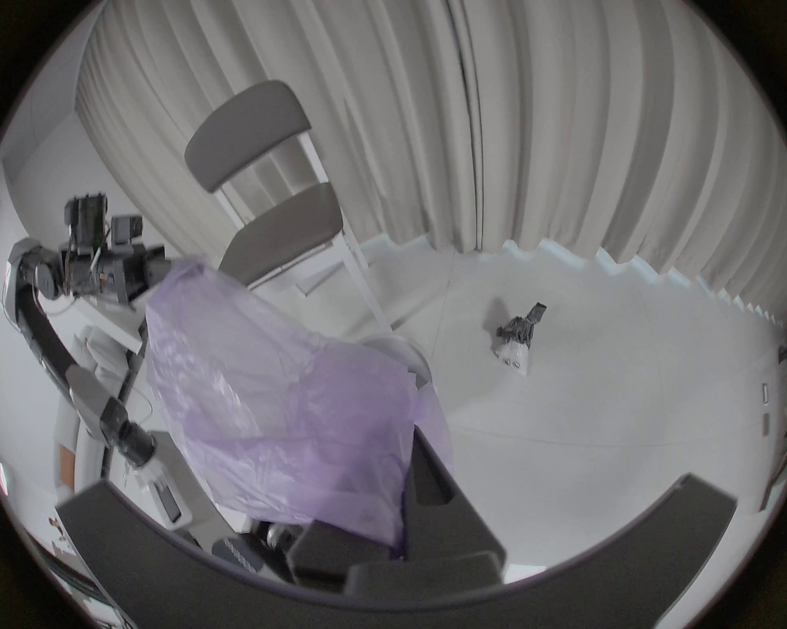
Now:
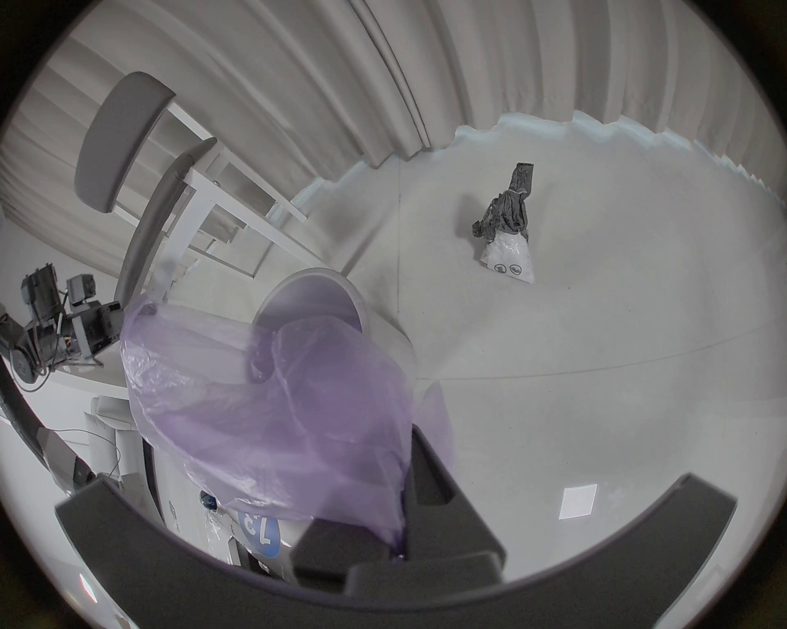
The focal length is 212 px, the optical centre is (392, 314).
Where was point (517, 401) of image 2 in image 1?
[495, 450]
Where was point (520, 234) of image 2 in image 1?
[525, 344]
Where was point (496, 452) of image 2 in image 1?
[473, 482]
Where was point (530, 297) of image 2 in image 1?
[520, 385]
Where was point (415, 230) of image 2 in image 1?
[454, 313]
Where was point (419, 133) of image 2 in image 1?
[477, 236]
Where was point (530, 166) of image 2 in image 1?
[544, 307]
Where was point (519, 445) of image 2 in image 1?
[489, 481]
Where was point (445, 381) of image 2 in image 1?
[450, 426]
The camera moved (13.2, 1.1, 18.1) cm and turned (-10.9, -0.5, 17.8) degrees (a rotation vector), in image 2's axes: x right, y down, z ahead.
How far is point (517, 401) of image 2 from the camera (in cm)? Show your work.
Match in image 1: (495, 450)
Lens distortion: too large to triangulate
Depth by eye ≈ 32.8 cm
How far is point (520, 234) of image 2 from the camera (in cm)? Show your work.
Match in image 1: (525, 344)
Lens distortion: too large to triangulate
Depth by eye ≈ 32.8 cm
